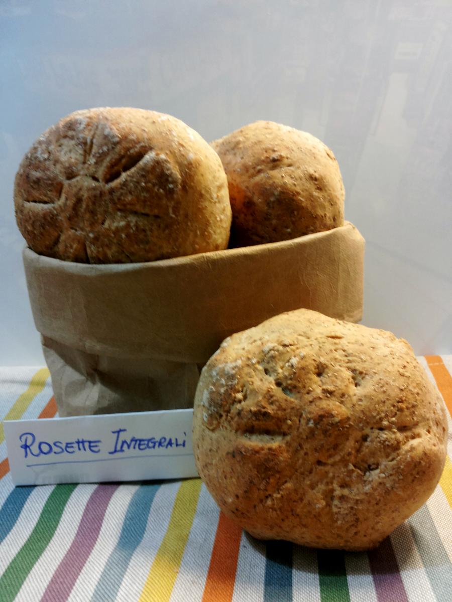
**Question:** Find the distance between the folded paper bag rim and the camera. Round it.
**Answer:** 35 centimeters

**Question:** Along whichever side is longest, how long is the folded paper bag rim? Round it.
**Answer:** 16 centimeters

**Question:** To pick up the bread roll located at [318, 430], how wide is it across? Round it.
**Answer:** 11 centimeters

